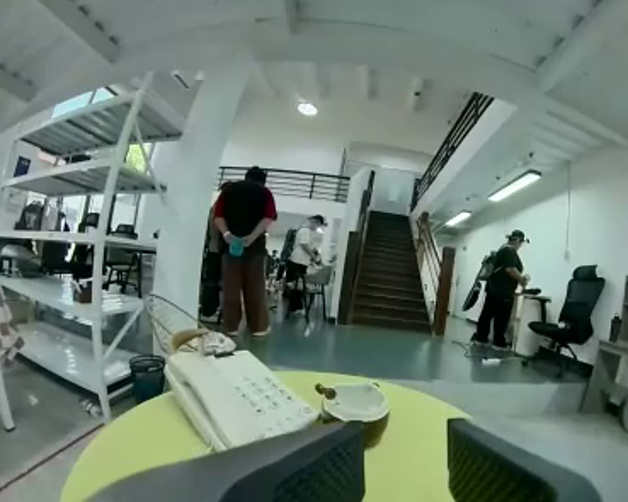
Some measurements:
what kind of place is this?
It's an indoor workspace with white walls, metal shelving and a staircase going up to a railed upper level.

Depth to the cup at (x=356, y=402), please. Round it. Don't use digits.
Thirty-two centimetres

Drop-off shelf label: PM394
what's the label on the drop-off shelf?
The drop-off shelf label is PM394.

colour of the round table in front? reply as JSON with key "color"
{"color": "yellow-green"}

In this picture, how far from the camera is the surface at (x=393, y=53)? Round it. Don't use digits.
One hundred sixty-three centimetres

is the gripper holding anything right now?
No, nothing between the jaws.

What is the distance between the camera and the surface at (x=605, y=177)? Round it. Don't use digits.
One hundred forty-five centimetres

